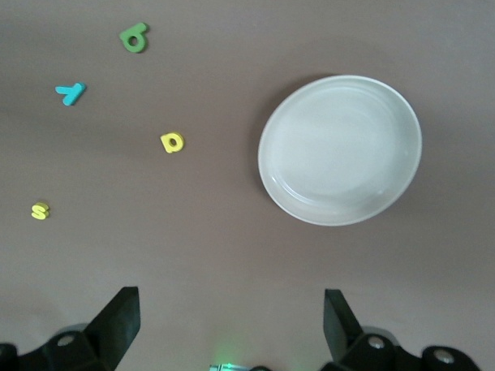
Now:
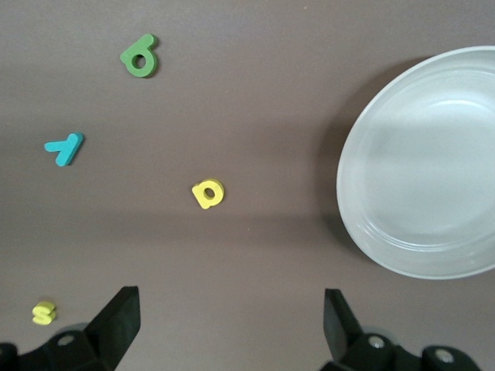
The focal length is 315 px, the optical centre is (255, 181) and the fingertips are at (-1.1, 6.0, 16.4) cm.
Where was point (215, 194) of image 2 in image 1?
[177, 143]
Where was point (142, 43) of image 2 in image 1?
[137, 28]
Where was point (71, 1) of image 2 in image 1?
out of view
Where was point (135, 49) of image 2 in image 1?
[131, 31]
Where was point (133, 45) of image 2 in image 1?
[130, 28]
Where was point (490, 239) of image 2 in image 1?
[362, 203]
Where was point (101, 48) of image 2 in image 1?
[106, 25]
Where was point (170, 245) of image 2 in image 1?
[141, 175]
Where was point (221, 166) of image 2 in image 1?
[183, 124]
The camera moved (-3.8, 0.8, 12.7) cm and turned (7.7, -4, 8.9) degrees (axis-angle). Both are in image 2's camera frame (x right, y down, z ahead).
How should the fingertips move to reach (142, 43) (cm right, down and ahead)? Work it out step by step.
In image 1: (137, 28)
Lens distortion: small
Corrected for the turn = (137, 28) rotated by (-7.7, 4, -8.9) degrees = (149, 97)
Disparity in y = 97 - 43 = 54 px
Pixels from centre = 97 - 181 = -84 px
Depth = (focal length · move down - pixels from centre · move ahead) / disparity = (315 · 0.8 - (-84) · 12.7) / 54 = (252 - (-1066.8)) / 54 = 1318.8 / 54 = 24.4 cm
Right of the camera = (x - centre x) · depth / focal length = (142 - 255) · 24.4 / 315 = -8.8 cm
Down from the camera = (y - centre y) · depth / focal length = (43 - 181) · 24.4 / 315 = -10.7 cm
Offset = (right, down, depth) - fingertips = (-8.8, -10.7, 24.4) - (-1.1, 6.0, 16.4) = (-7.7, -16.7, 8.0) cm
Between the fingers? no
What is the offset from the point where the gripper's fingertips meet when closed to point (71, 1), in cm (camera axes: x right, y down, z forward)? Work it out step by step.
In image 1: out of view, so can't triangulate
Estimated depth ≈ 24.6 cm
Right of the camera ≈ -14.6 cm
Down from the camera ≈ -14.3 cm
Offset = (right, down, depth) - fingertips = (-14.6, -14.3, 24.6) - (-1.1, 6.0, 16.4) = (-13.5, -20.3, 8.2) cm
Between the fingers? no
